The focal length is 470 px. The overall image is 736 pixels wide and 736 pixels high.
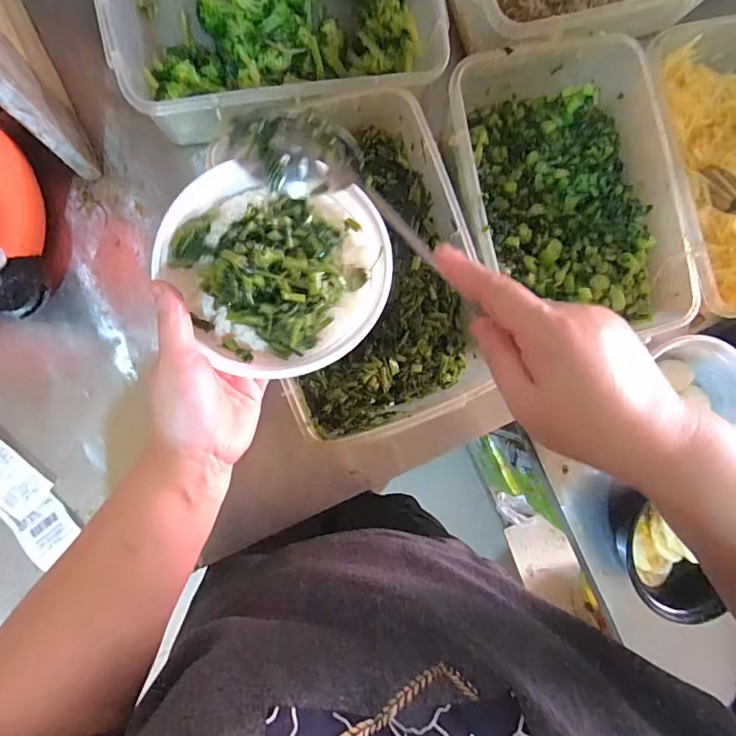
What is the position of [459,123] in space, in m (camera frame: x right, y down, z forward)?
(0.088, -0.235, 0.453)

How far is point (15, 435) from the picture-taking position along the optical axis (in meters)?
0.482

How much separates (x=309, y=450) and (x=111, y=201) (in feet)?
1.115

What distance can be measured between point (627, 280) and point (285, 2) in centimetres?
47.3

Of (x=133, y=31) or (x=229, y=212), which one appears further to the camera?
(x=133, y=31)

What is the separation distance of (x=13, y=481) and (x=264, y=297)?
14.42 inches

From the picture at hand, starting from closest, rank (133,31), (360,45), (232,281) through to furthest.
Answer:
(232,281)
(133,31)
(360,45)

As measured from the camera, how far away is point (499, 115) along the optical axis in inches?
20.70

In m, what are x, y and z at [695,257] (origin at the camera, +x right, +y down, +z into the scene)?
(0.334, -0.112, 0.479)

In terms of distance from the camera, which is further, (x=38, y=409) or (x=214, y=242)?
(x=38, y=409)

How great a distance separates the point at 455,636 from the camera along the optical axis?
0.839 feet

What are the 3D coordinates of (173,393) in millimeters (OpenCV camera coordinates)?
(-126, 17, 305)

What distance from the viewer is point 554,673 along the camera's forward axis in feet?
0.784

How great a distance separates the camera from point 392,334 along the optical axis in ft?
1.565

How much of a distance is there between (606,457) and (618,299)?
0.331 m

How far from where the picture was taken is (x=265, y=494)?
508 mm

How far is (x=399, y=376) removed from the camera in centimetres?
48.3

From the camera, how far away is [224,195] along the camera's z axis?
34.3 centimetres

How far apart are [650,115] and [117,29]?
1.685 feet

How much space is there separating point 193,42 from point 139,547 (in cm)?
49.9

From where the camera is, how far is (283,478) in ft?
1.682

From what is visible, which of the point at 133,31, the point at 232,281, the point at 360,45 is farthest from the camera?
the point at 360,45
